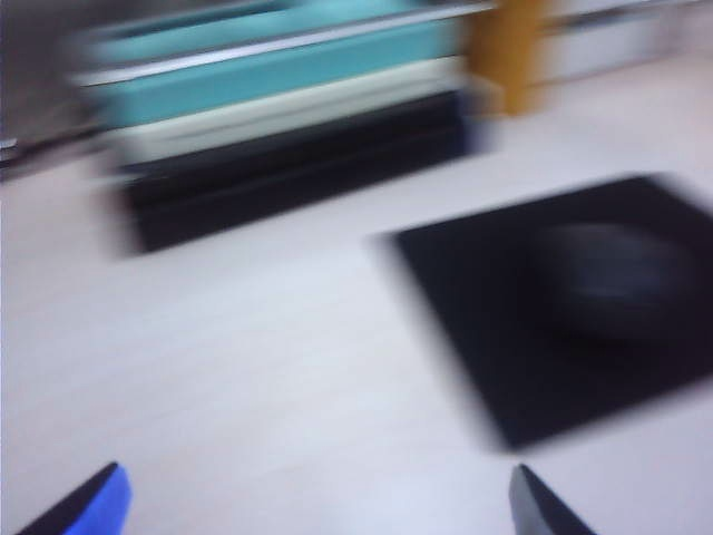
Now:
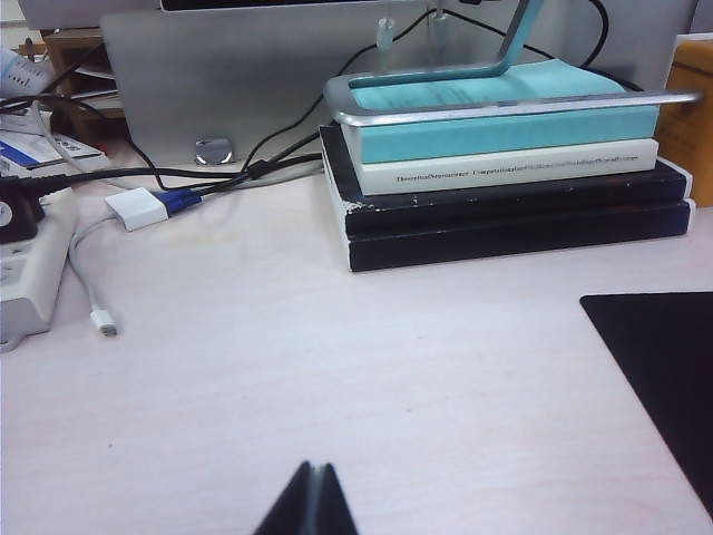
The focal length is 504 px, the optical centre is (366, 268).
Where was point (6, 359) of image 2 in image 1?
out of view
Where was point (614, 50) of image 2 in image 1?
out of view
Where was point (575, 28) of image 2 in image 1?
out of view
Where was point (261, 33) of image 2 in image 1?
out of view
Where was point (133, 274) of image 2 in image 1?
out of view
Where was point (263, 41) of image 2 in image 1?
out of view
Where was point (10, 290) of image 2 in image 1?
out of view
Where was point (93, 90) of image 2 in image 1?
out of view
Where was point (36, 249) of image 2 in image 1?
out of view
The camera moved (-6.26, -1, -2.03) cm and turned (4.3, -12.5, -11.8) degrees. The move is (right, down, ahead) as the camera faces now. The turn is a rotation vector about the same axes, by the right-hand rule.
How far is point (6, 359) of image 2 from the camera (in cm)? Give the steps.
Match in image 1: out of view, so can't triangulate
Depth ~ 20.7 cm
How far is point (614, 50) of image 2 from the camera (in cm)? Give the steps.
Match in image 1: out of view, so can't triangulate
Depth ~ 34.5 cm
